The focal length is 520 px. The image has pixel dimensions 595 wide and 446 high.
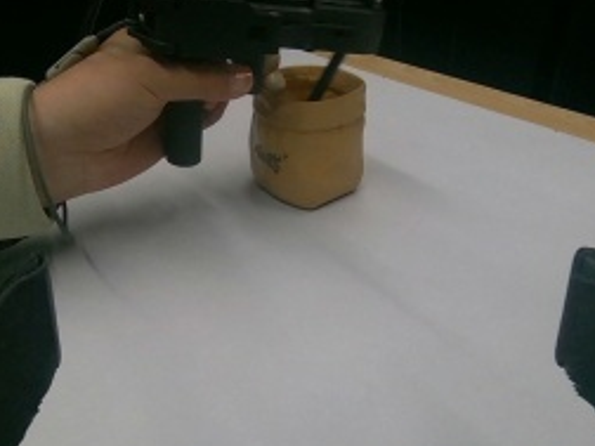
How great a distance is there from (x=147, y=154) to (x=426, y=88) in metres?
0.38

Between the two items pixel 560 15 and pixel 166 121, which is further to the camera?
pixel 560 15

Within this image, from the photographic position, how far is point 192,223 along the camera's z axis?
34.5 centimetres

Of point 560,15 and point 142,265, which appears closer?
point 142,265

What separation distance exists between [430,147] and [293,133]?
15.4cm

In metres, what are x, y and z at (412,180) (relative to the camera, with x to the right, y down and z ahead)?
(0.084, -0.031, 0.388)

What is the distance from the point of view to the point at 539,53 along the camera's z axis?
1.49 metres

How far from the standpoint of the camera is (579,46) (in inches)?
58.86

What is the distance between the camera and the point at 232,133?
468 mm

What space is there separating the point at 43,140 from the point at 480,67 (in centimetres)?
152.3

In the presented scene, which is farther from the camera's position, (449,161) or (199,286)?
(449,161)

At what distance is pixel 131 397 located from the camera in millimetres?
226

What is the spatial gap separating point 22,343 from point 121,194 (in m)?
0.32

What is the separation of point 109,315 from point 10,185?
0.293 feet

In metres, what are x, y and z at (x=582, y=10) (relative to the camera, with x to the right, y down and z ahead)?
(0.749, -0.562, 1.418)

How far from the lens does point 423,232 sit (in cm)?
33.3

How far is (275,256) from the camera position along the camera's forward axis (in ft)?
1.03

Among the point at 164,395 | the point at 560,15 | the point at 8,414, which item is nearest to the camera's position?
the point at 8,414

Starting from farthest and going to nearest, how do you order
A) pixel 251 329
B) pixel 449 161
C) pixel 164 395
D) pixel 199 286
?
1. pixel 449 161
2. pixel 199 286
3. pixel 251 329
4. pixel 164 395

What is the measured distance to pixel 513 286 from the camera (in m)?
0.29

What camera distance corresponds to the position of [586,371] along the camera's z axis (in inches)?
3.32

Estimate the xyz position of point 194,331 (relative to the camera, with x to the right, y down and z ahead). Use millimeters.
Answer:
(-53, 56, 260)

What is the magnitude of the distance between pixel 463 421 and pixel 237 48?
0.679 ft
